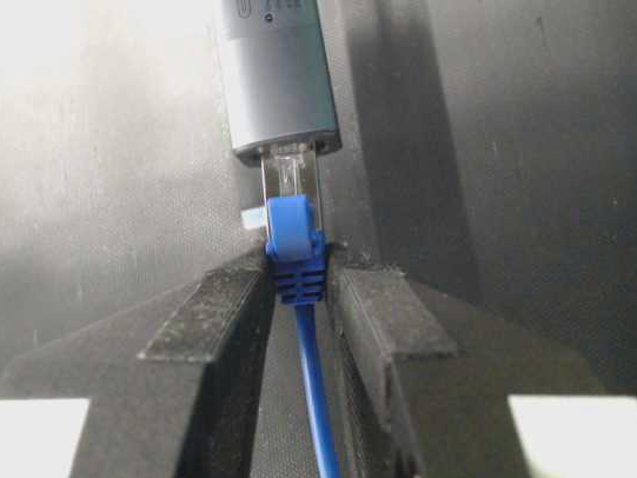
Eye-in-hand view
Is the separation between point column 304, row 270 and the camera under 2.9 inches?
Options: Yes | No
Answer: No
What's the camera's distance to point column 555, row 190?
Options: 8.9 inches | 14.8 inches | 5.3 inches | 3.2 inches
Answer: 8.9 inches
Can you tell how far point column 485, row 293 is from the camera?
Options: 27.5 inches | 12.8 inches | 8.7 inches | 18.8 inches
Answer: 8.7 inches
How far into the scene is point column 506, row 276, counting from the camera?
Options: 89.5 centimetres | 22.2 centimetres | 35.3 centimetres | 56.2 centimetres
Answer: 22.2 centimetres
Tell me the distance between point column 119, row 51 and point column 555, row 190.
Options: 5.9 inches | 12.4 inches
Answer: 5.9 inches
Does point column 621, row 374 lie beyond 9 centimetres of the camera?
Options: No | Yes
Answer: Yes
